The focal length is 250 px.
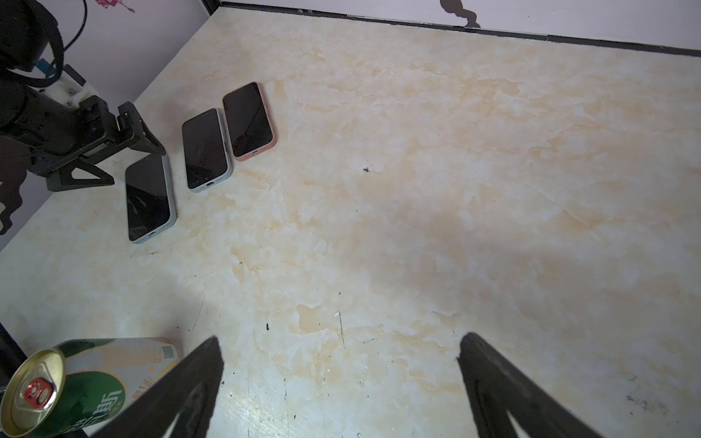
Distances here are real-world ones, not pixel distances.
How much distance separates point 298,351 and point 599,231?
34.5 cm

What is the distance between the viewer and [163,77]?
0.54 m

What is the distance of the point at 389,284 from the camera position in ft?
0.92

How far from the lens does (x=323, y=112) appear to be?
40.5cm

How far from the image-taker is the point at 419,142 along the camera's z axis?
1.137 ft

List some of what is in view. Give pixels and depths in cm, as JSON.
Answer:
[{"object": "phone", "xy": [148, 196], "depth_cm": 39.4}]

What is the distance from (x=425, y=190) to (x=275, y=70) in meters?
0.36

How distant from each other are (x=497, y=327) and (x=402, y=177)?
0.615 feet

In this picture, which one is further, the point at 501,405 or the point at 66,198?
the point at 66,198

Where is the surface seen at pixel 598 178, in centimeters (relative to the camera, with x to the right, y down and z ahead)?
(29.4, -3.4, 28.1)

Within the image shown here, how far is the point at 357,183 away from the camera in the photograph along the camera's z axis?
340mm

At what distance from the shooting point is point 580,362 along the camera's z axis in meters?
0.22

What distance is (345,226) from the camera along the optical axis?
31.8 centimetres

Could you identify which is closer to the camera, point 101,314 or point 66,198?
point 101,314

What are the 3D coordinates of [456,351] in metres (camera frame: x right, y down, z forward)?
(0.114, 0.130, 0.243)

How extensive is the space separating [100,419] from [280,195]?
27.0 cm

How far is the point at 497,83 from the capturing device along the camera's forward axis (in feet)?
1.18

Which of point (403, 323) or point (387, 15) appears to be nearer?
point (403, 323)
